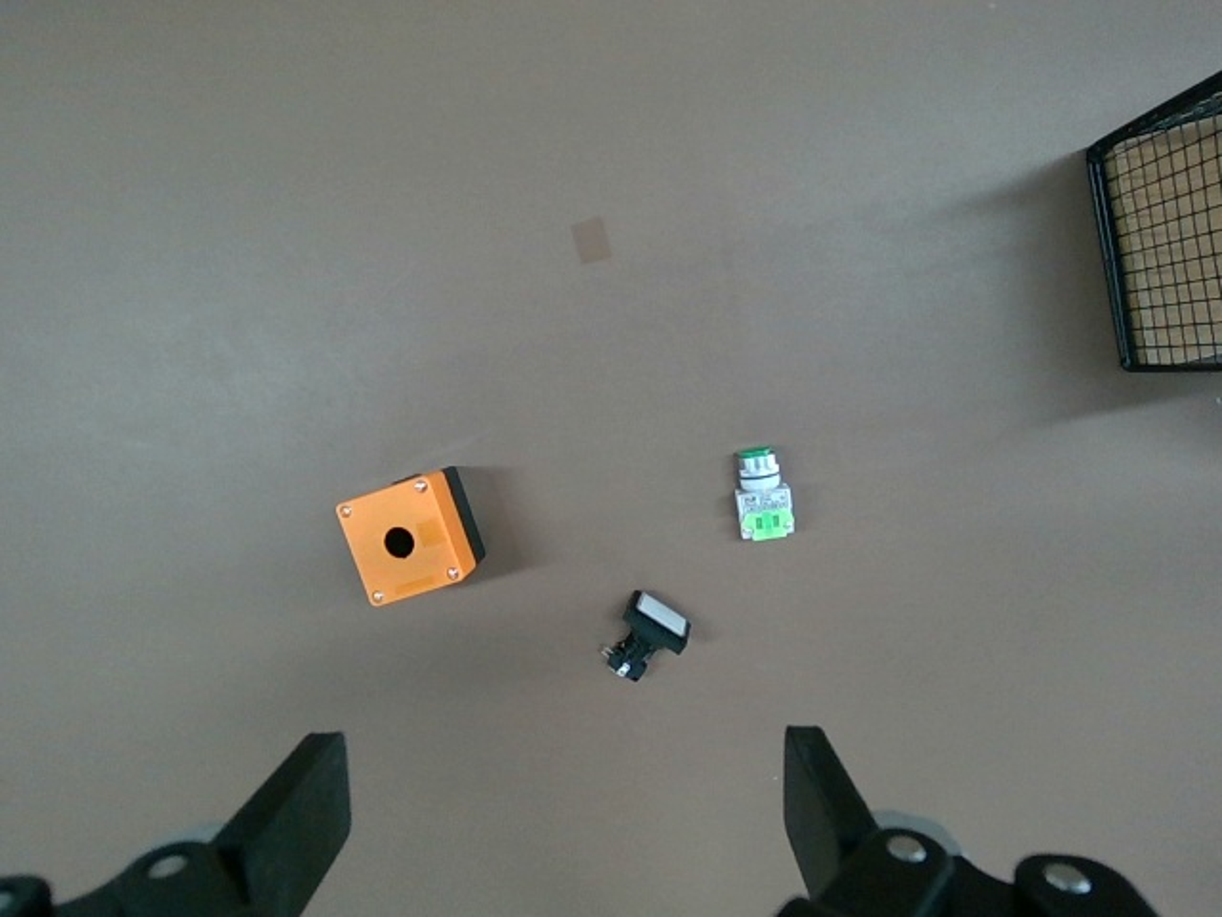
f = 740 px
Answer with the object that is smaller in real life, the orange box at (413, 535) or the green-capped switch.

The green-capped switch.

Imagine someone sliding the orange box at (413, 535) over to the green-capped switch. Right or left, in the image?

Right.

